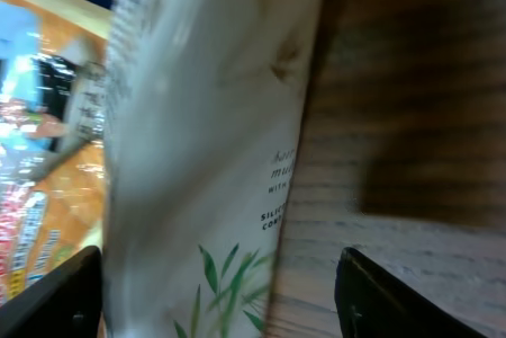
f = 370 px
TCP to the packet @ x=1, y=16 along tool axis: 4.5 centimetres.
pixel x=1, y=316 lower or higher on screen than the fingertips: Lower.
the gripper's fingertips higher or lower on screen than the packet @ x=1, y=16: Lower.
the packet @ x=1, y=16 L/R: Left.
